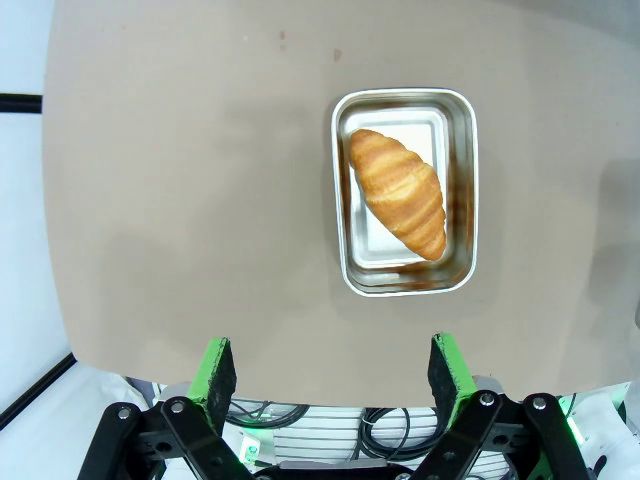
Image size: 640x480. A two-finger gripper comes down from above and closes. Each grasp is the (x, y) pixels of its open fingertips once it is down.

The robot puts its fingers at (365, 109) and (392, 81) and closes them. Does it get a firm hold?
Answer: No

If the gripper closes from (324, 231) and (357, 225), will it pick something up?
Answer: Yes

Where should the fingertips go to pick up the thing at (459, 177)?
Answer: [[448, 187], [480, 186]]

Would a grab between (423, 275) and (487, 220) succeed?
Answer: No

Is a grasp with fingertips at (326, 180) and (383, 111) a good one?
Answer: No

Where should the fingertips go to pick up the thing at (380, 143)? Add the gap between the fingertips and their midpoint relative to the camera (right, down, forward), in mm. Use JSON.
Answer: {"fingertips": [[369, 224], [434, 158]], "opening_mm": 90, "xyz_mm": [79, -51, 337]}

